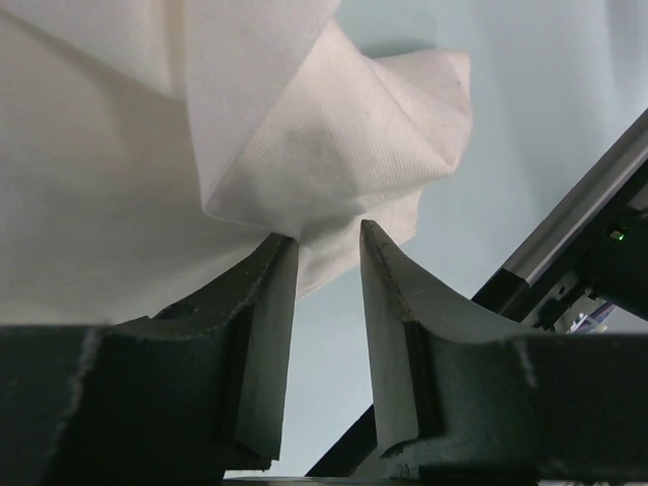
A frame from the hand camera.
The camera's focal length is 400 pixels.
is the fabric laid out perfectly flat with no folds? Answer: no, it's folded and bunched up
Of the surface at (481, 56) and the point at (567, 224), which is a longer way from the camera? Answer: the point at (567, 224)
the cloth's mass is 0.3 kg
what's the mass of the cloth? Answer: the cloth has a mass of 0.3 kg.
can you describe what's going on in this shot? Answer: a dark two-fingered gripper is reaching toward a piece of off-white cloth that's folded over itself on a pale bluish surface. on the right there's a dark and silver bar-like piece of equipment with a small green light near it.
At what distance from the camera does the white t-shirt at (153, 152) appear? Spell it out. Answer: twelve centimetres
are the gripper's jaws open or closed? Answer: open
